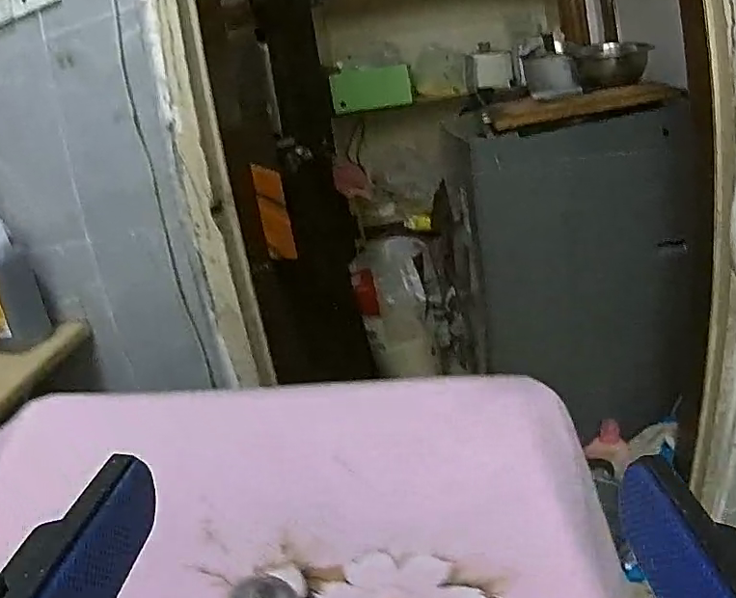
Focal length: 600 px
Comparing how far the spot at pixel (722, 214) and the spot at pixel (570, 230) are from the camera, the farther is the spot at pixel (570, 230).
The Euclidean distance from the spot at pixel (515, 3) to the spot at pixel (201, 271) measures 1563 mm.
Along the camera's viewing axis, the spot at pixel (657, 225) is 1057 mm out.
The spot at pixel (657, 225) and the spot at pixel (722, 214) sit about 369 mm from each other.
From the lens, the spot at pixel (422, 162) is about 1920 mm away.
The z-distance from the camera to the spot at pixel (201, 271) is 783 mm.
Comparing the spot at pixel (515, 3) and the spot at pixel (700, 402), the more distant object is the spot at pixel (515, 3).
